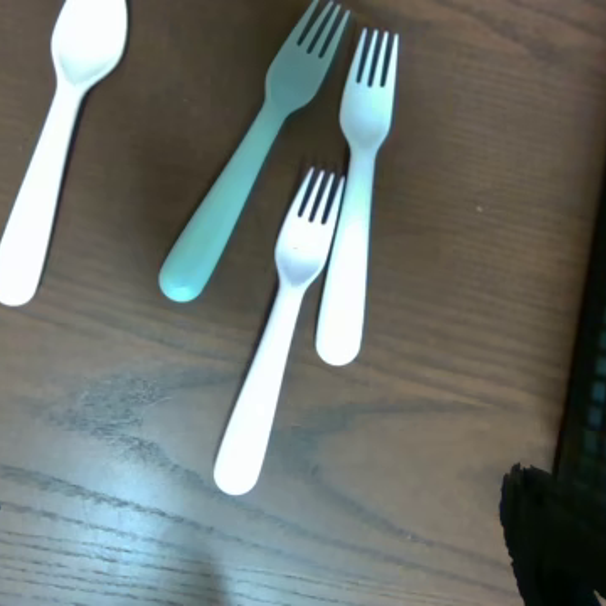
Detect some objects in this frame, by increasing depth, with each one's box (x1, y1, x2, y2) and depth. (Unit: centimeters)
light green plastic fork: [160, 0, 350, 303]; 26.5 cm
white plastic fork: [214, 168, 345, 495]; 26.6 cm
white plastic fork: [316, 30, 399, 365]; 26.7 cm

